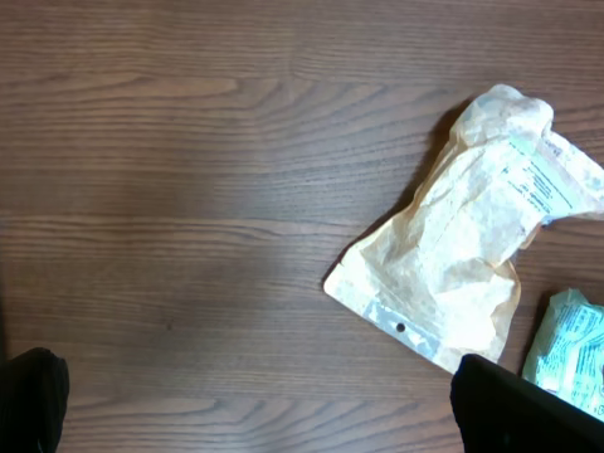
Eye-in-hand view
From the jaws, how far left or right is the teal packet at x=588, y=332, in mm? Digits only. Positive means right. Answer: 280
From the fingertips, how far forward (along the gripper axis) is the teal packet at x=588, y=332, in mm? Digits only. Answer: 197
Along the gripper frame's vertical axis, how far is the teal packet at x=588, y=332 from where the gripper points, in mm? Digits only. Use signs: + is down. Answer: 157
